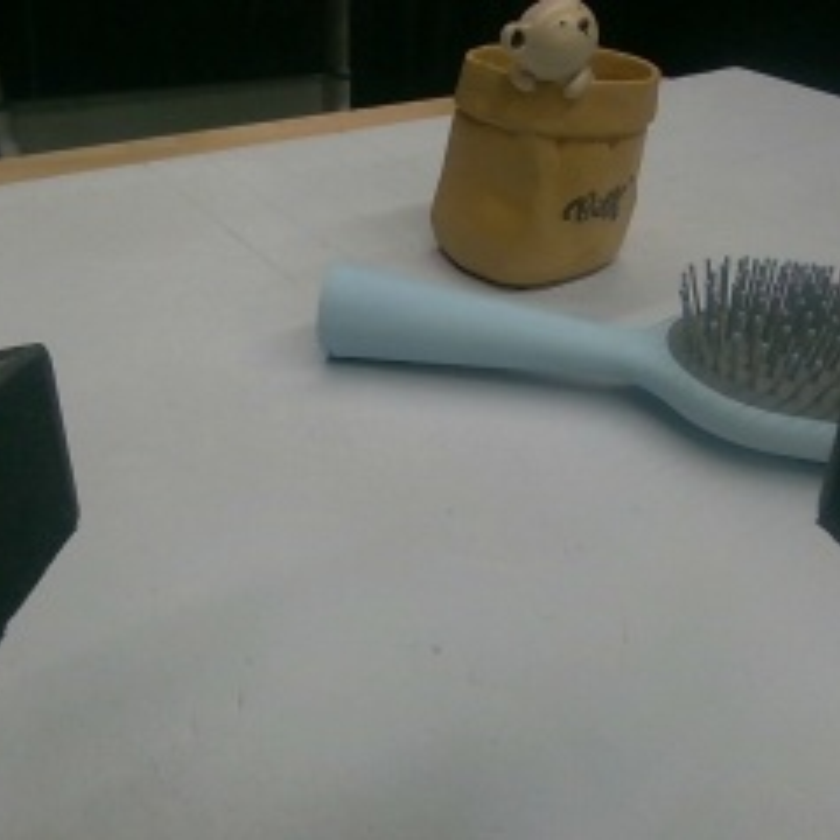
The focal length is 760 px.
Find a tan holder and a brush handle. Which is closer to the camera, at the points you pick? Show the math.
Tan holder: at (537, 190), depth: about 27.8 cm
Brush handle: at (390, 320), depth: about 23.8 cm
Depths: 23.8 < 27.8
Answer: brush handle
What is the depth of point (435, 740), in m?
0.15
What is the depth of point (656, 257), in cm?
33.6
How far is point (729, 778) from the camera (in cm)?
14.4
